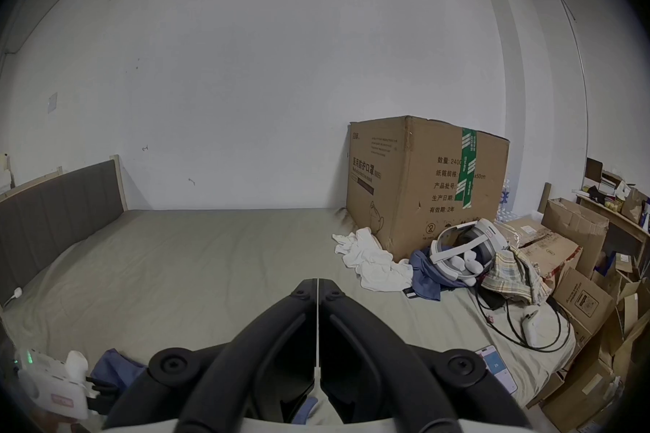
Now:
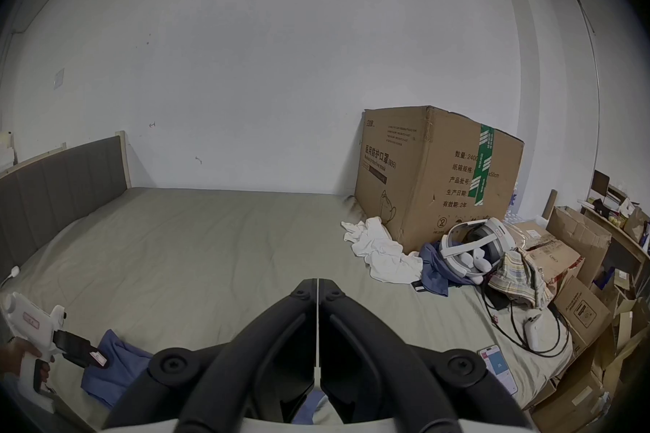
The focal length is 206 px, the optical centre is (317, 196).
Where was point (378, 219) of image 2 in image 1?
[367, 230]
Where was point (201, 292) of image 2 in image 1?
[198, 309]
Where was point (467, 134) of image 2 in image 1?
[448, 139]
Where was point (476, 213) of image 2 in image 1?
[465, 216]
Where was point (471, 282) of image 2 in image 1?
[464, 285]
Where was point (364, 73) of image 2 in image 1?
[347, 86]
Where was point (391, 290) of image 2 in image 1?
[382, 299]
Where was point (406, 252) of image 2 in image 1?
[396, 260]
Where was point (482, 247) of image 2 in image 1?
[473, 249]
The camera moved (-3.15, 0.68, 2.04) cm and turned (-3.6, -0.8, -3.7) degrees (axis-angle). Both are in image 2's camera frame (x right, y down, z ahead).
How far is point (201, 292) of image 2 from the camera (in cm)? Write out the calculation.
Match in image 1: (198, 309)
Lens distortion: too large to triangulate
Estimated depth ≈ 42.4 cm
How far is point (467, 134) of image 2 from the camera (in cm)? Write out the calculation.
Match in image 1: (448, 139)
Lens distortion: too large to triangulate
Estimated depth ≈ 50.7 cm
